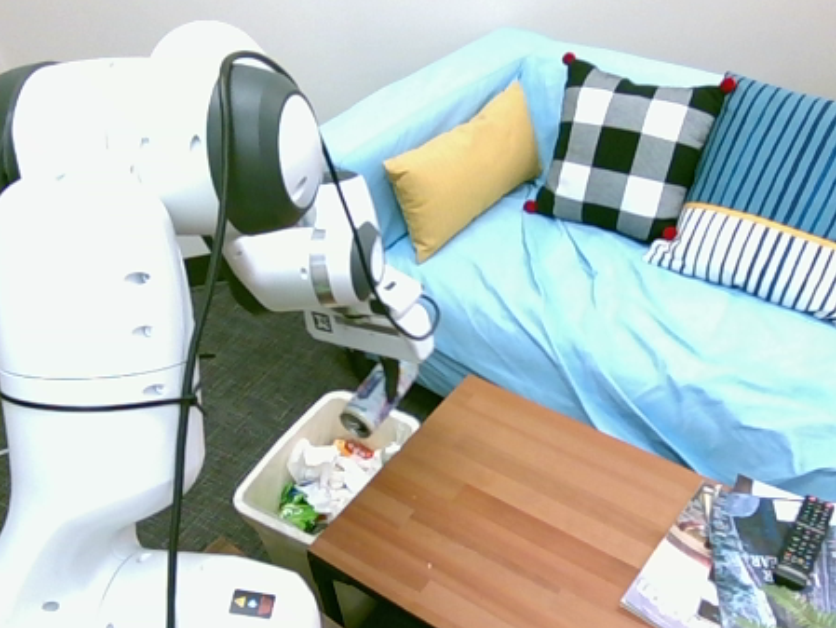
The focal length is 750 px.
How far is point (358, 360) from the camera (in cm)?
109.5
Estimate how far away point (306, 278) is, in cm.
85.5
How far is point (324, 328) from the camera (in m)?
1.077
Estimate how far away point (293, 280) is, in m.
0.855
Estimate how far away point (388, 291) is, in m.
0.974
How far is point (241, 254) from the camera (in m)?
0.770
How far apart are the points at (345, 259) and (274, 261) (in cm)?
8.1
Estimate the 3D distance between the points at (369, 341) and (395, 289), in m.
0.099
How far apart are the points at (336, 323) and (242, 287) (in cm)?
22.4
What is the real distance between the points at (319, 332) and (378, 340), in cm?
11.0
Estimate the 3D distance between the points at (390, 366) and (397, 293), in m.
0.134
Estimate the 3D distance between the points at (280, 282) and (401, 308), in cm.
17.3
